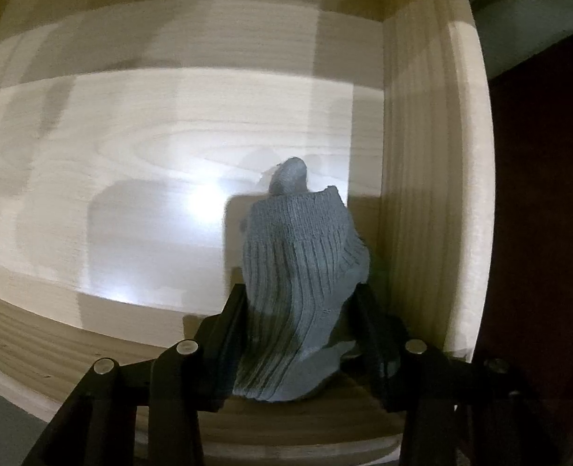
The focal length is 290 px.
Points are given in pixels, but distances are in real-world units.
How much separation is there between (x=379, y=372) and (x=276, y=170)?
9.1 cm

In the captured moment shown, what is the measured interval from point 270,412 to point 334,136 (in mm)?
124

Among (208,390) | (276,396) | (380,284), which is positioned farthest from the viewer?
(380,284)

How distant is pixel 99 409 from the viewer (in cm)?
4.6

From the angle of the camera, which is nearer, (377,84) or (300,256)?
(300,256)

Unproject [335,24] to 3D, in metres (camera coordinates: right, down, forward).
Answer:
(0.025, -0.114, 0.129)

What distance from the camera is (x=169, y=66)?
0.12 metres

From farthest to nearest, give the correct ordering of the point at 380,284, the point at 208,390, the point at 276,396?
the point at 380,284 > the point at 276,396 > the point at 208,390

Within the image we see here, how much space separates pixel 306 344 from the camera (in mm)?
87

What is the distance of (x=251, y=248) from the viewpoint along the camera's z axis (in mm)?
96

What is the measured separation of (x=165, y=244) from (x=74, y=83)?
113 mm

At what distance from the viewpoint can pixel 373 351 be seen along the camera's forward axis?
0.238ft

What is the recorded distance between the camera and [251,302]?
0.304 ft

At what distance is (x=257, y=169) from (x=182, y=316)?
0.276 ft

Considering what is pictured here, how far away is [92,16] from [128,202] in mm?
125

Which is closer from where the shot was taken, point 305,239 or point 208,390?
point 208,390

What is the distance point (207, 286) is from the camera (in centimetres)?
14.0

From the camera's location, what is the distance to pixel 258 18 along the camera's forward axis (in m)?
0.12

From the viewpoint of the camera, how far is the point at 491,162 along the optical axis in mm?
68

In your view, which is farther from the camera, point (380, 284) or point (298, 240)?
point (380, 284)

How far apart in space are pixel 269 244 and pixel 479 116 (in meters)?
0.08

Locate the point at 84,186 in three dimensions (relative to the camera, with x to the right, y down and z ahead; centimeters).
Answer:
(-10.9, -2.3, 12.8)

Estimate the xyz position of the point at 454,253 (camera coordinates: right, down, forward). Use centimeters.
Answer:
(4.9, 0.7, 7.4)
